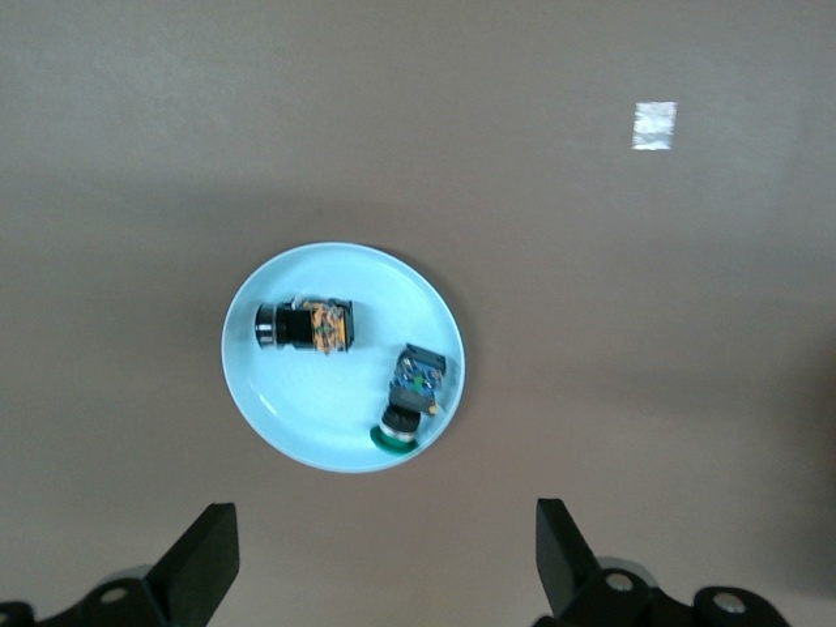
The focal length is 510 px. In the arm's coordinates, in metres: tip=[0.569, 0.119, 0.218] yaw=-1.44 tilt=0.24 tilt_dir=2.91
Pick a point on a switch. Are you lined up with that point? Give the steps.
Switch: at (310, 327)
Where the gripper would land: (432, 311)
Gap right in the image ≈ -0.086 m
Gap up in the image ≈ -0.004 m
Image right, in the arm's axes = (cos(yaw), sin(yaw)) = (cos(-1.44), sin(-1.44)) = (0.130, -0.991)
Image up, in the arm's axes = (-sin(yaw), cos(yaw)) = (0.991, 0.130)
Move = gap right × image right + gap up × image up = -0.086 × (0.130, -0.991) + (-0.004) × (0.991, 0.130) = (-0.015, 0.085) m
Goal = tip + move = (0.569, 0.119) + (-0.015, 0.085) = (0.554, 0.204) m
Distance to move = √((-0.015)² + 0.085²) = 0.086 m
Lined up (within 0.02 m)? 0.086 ≥ 0.02, so no
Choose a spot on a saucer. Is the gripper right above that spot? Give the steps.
Saucer: at (328, 423)
Where the gripper would land: (432, 311)
Gap right in the image ≈ -0.087 m
Gap up in the image ≈ -0.095 m
Image right, in the arm's axes = (cos(yaw), sin(yaw)) = (cos(-1.44), sin(-1.44)) = (0.130, -0.991)
Image up, in the arm's axes = (-sin(yaw), cos(yaw)) = (0.991, 0.130)
Move = gap right × image right + gap up × image up = -0.087 × (0.130, -0.991) + (-0.095) × (0.991, 0.130) = (-0.105, 0.074) m
Goal = tip + move = (0.569, 0.119) + (-0.105, 0.074) = (0.464, 0.193) m
Distance to move = √((-0.105)² + 0.074²) = 0.128 m
Lined up (within 0.02 m)? 0.128 ≥ 0.02, so no
